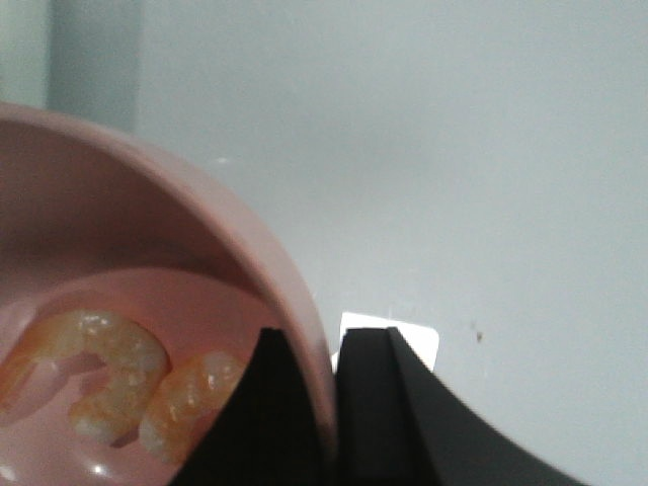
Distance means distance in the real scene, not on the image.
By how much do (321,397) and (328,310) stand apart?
135mm

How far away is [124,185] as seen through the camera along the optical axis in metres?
0.136

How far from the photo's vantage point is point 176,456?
0.145 meters

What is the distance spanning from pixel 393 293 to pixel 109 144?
134 mm

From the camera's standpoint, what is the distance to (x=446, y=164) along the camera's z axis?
0.217 meters

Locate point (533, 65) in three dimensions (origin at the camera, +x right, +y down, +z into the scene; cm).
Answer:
(8.8, -7.1, 21.4)

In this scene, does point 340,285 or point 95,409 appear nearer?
point 95,409

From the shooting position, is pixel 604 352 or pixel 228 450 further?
pixel 604 352

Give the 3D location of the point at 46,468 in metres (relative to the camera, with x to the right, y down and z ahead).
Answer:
(-0.082, 0.068, 0.145)

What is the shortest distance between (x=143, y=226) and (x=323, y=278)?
0.303 ft

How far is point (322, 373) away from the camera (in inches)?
3.66

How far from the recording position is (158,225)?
0.148 m

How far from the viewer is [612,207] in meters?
0.221

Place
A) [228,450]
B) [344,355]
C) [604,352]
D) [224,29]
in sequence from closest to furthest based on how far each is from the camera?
[228,450]
[344,355]
[224,29]
[604,352]

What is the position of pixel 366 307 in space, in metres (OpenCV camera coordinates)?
(0.017, 0.033, 0.222)

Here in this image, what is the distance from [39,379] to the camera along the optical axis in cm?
14.6

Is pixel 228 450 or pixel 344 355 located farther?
pixel 344 355

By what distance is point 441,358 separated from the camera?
225mm

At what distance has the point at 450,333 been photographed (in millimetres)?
224

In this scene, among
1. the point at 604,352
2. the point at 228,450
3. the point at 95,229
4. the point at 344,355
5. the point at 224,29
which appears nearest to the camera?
the point at 228,450

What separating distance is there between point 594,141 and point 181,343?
0.189 meters

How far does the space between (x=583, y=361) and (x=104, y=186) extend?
0.212m

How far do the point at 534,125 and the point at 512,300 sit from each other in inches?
3.06
